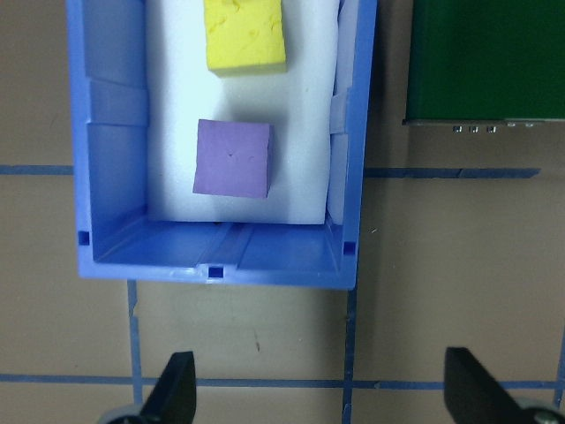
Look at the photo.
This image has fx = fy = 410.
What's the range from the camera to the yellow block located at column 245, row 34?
approx. 29.4cm
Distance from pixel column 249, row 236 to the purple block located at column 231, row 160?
approx. 7.8cm
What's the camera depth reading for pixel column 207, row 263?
approx. 30.0cm
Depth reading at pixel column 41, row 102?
approx. 38.7cm
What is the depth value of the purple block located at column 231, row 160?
approx. 31.1cm
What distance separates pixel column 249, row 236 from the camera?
approx. 35.8cm
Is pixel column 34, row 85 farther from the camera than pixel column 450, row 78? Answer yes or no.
yes
